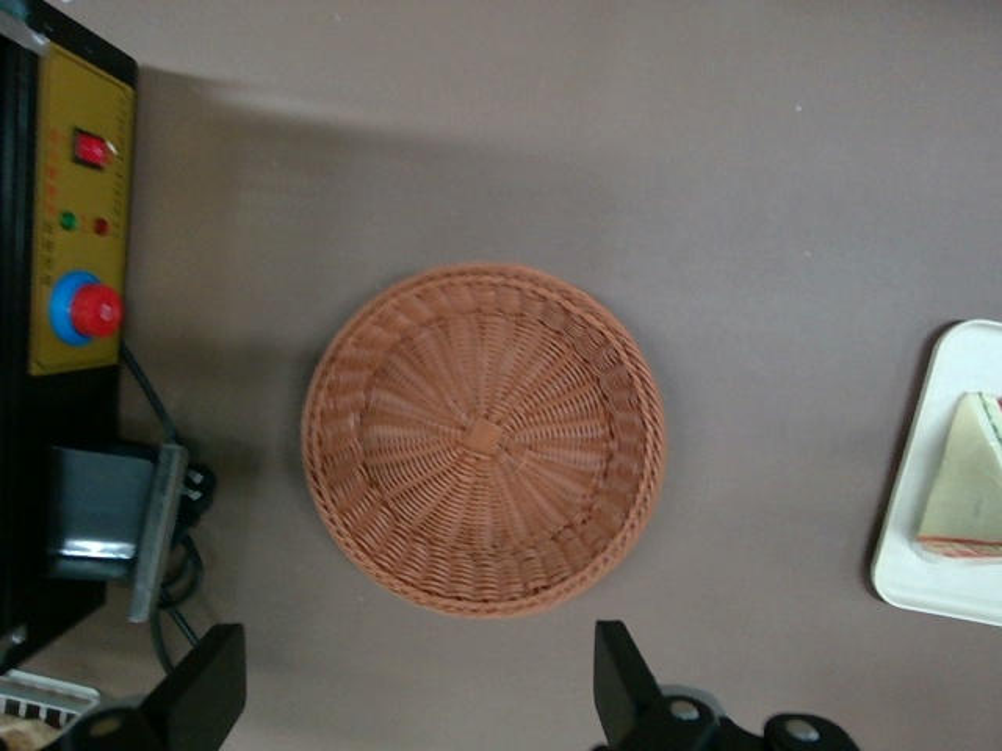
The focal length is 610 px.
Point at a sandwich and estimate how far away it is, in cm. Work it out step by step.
Position in the image: (966, 495)
Edge pixels: (958, 401), (958, 557)
Size in pixels = 557 - 401 = 156 px
Physical size: about 13.5 cm
Distance from the camera = focal length * physical size / size in pixels = 610 * 13.5 / 156 = 52.8 cm
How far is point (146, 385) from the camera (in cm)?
54.0
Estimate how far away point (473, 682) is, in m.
0.574
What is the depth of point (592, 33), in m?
0.498
